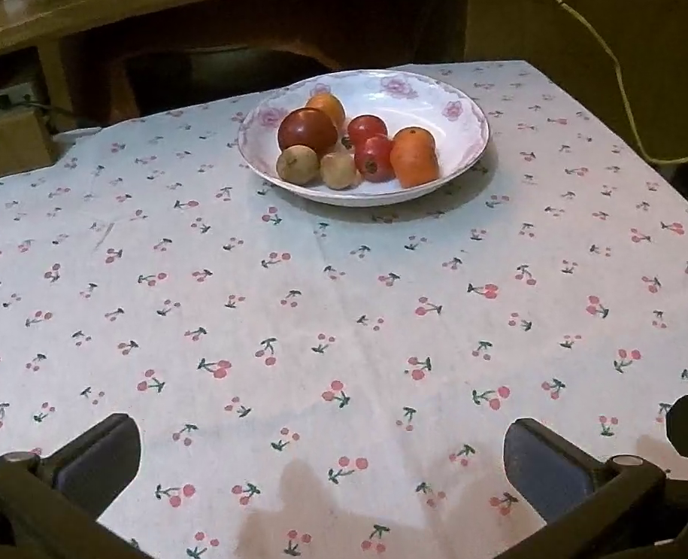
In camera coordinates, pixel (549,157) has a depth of 16.5in.
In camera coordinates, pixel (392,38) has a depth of 24.7in.
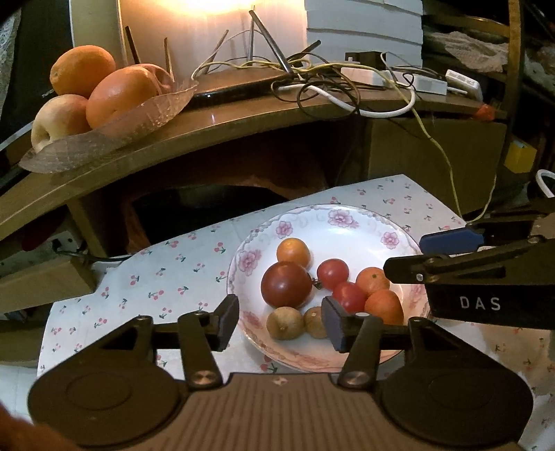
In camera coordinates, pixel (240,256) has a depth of 9.7in.
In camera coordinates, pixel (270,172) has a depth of 14.7in.
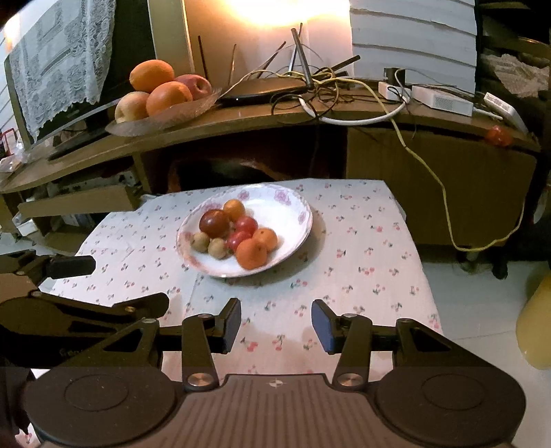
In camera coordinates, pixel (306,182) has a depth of 17.2in.
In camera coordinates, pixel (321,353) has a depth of 8.7in.
